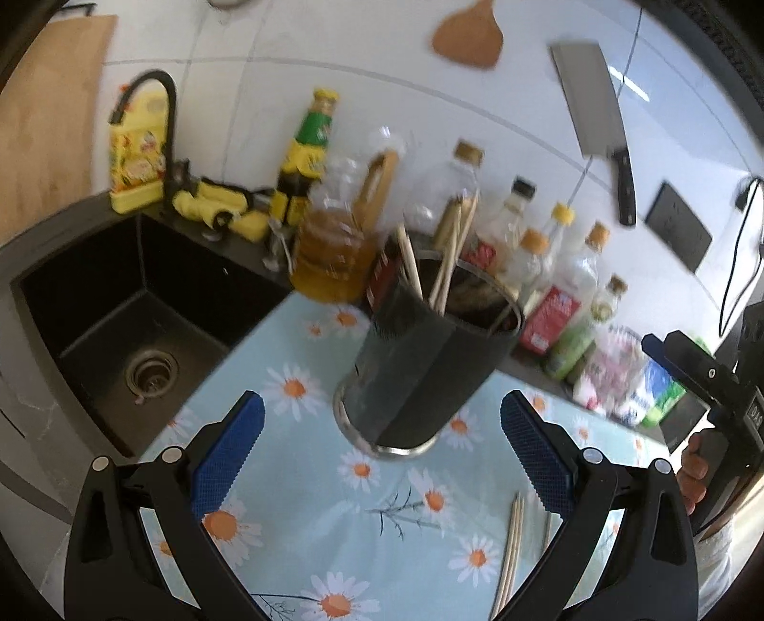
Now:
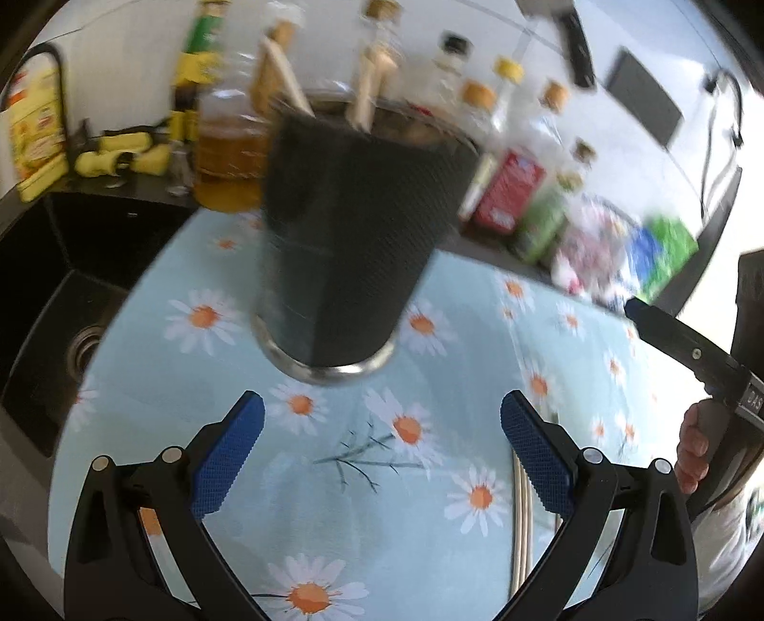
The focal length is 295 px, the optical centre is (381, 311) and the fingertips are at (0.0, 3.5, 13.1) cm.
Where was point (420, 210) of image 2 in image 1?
[483, 361]
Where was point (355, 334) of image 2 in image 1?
[415, 430]
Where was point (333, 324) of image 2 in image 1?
[403, 422]
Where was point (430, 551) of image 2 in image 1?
[432, 589]
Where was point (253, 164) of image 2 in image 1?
[345, 268]
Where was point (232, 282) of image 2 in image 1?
[317, 364]
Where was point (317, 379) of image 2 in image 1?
[375, 453]
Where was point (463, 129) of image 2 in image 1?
[518, 273]
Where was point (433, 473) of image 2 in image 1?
[446, 534]
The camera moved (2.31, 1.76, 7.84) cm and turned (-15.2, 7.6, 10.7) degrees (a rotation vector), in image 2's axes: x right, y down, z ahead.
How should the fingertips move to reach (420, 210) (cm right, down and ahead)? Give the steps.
Same point in image 1: (483, 361)
Lens distortion: too large to triangulate
Depth by eye: about 11.5 cm
Right of the camera: about 1.6 cm
Down from the camera: about -4.1 cm
From the fingertips = (right, down, depth) - fingertips = (1.6, -4.1, 11.5) - (0.0, 3.5, 13.1) = (1.6, -7.6, -1.6) cm
Is that point where the fingertips would close? no
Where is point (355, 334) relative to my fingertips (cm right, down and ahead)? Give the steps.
Same point in image 1: (415, 430)
Lens distortion: too large to triangulate
Depth by eye: about 17.1 cm
Right of the camera = (x - centre x) * depth / focal length = (355 - 381) * 17.1 / 295 = -1.5 cm
Down from the camera = (y - centre y) * depth / focal length = (334 - 311) * 17.1 / 295 = 1.3 cm
From the fingertips = (right, down, depth) - fingertips = (-1.5, 1.3, 17.1) - (0.0, 3.5, 13.1) = (-1.5, -2.2, 4.0) cm
Is that point where the fingertips would close? no
